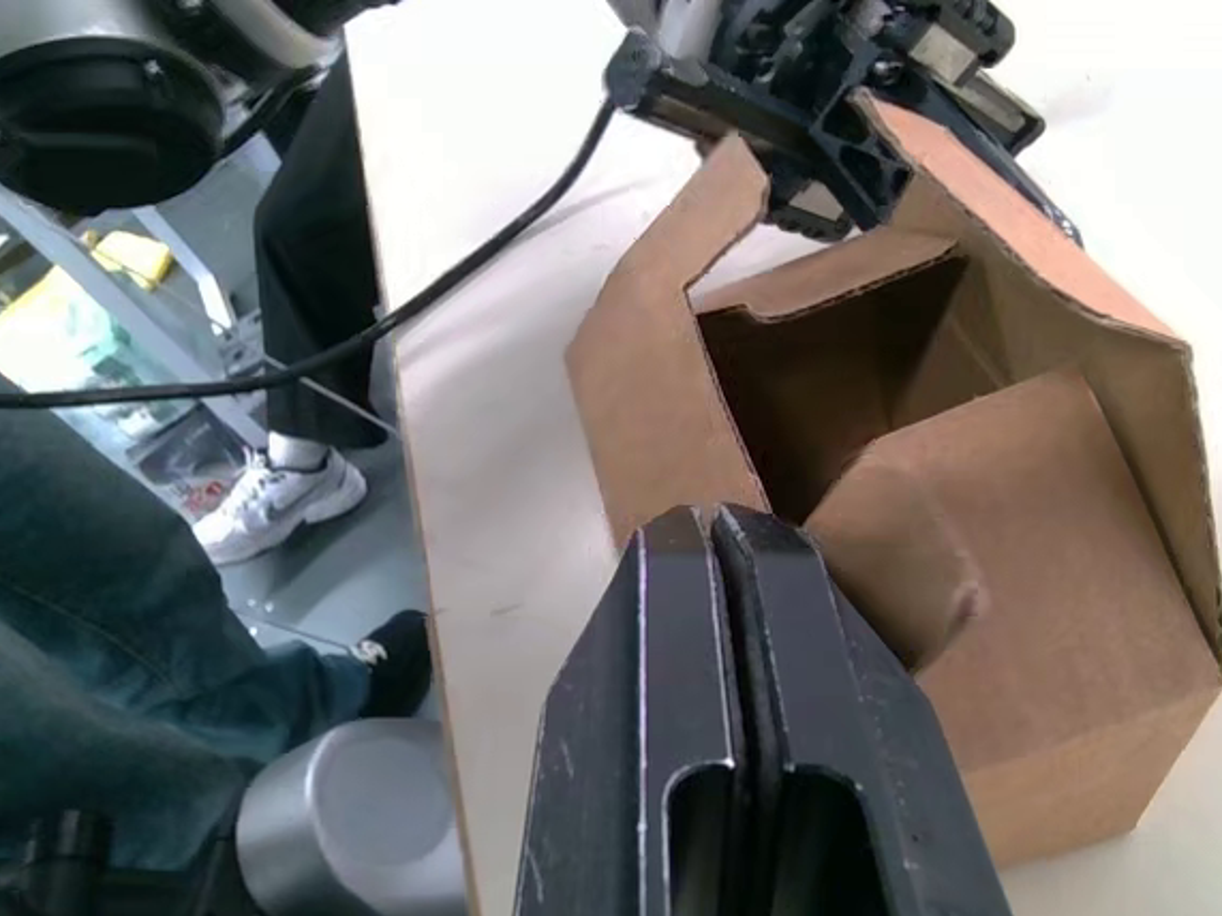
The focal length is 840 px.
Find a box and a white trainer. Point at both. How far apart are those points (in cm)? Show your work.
Box: at (1017, 486), depth ~ 9.6 cm
White trainer: at (272, 501), depth ~ 126.0 cm
Offset across the image ~ 57.6 cm
Depth offset = 126.0 - 9.6 = 116.4 cm
Straight-line distance = sqrt(offset across the image**2 + depth offset**2) = sqrt(57.6**2 + 116.4**2) = 129.9 cm
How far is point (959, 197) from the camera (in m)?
0.110
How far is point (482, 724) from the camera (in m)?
0.206
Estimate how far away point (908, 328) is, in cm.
13.6
